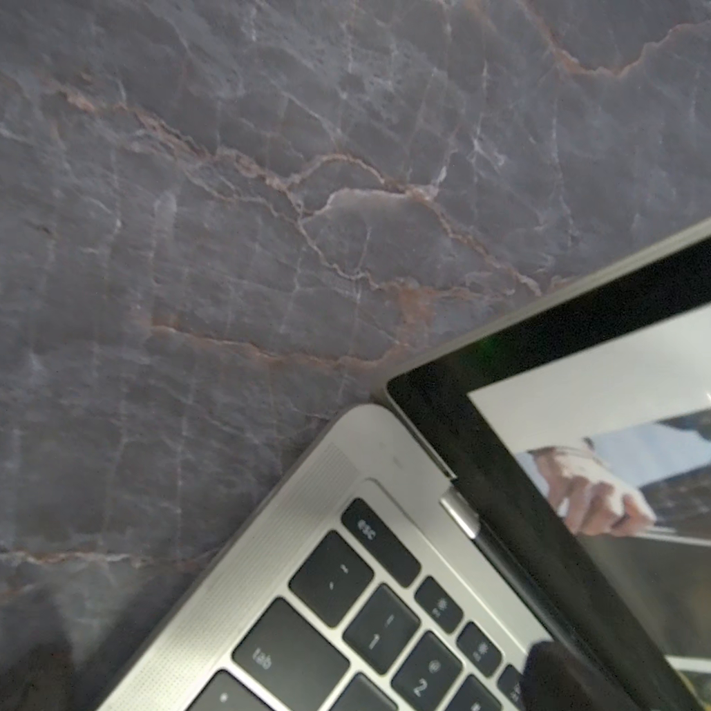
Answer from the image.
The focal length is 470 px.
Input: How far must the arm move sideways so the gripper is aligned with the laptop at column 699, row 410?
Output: Looks like 2.5 in to the right.
